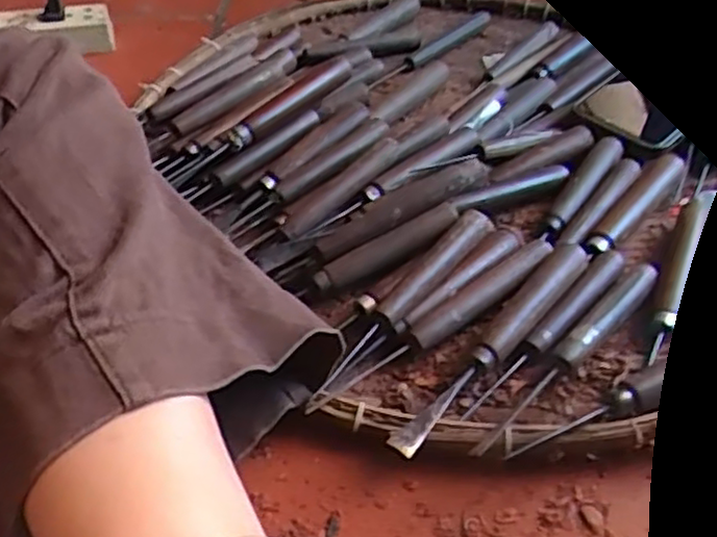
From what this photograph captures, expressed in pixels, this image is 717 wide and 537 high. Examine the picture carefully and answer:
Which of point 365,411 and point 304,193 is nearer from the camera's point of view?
point 365,411

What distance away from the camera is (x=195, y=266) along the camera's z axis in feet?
1.288

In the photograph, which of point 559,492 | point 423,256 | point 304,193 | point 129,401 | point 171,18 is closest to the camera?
point 129,401

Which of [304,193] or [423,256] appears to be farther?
[304,193]

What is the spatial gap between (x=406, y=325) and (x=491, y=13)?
16.92 inches

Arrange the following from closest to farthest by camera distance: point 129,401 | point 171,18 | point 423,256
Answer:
point 129,401 < point 423,256 < point 171,18

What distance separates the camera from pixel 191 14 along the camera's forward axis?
2.562 feet

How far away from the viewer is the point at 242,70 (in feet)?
2.096

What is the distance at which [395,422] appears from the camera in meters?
0.385

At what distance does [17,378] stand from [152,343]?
5.2cm

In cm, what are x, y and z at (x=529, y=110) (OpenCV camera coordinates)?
(14.0, -12.9, 61.3)

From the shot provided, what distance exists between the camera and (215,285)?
38.1 cm

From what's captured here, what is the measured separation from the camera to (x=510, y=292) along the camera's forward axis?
450 mm

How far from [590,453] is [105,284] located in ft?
0.818

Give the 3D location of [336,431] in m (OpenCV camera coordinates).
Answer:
(-0.012, 0.086, 0.393)

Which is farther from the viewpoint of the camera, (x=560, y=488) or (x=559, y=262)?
(x=559, y=262)

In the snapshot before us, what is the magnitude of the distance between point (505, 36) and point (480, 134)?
183mm

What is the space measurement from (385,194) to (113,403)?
0.275 meters

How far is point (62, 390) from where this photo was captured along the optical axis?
0.910 feet

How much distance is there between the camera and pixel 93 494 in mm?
248

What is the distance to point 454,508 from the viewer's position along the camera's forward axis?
370 mm

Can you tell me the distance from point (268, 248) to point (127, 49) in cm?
55.0

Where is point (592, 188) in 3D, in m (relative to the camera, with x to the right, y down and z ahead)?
(0.163, -0.056, 0.523)
